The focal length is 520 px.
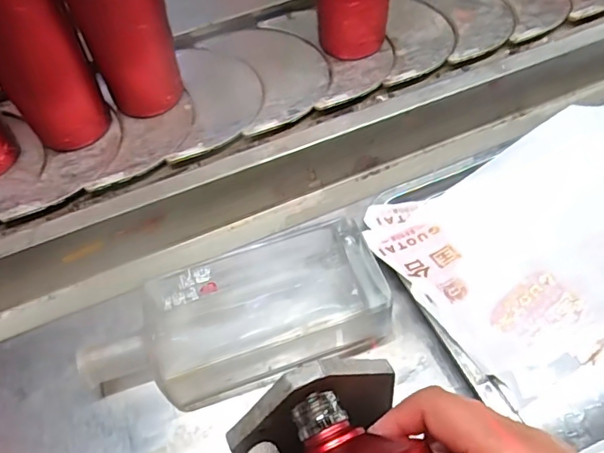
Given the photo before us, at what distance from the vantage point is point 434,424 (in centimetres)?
23.5

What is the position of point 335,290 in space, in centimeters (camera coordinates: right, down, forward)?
(2.4, 4.6, 37.2)

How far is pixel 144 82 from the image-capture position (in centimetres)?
50.8

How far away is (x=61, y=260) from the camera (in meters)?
0.46

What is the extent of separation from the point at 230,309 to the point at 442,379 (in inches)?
6.28

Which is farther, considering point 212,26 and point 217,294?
point 212,26

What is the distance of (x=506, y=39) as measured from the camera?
55.8 centimetres

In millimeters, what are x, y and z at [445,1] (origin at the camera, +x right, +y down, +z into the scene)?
(170, -267, 615)

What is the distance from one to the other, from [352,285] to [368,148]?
7.22 inches

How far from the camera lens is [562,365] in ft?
1.20

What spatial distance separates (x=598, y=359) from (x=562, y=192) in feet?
0.51

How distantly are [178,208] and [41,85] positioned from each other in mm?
159

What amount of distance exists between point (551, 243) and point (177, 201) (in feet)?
1.06

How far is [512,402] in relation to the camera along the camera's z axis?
34.9 cm

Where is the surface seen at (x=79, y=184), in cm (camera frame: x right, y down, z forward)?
(-20.4, -3.8, 47.4)

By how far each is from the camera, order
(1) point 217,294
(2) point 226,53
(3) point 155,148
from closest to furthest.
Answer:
1. (1) point 217,294
2. (3) point 155,148
3. (2) point 226,53

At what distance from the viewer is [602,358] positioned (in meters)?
0.37

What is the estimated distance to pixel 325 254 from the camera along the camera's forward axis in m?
0.39

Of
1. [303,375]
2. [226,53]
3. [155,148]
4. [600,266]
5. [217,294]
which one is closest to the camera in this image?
[303,375]

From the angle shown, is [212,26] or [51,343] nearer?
[51,343]

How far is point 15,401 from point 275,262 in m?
0.22

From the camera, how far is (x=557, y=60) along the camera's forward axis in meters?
0.54
